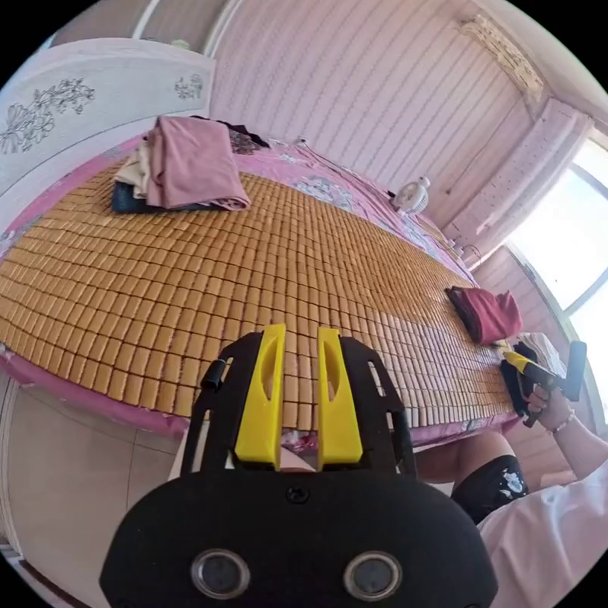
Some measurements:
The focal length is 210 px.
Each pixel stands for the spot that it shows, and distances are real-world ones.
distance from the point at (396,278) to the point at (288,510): 0.683 meters
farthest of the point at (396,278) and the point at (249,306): the point at (396,278)
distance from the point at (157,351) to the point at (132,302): 0.094 meters
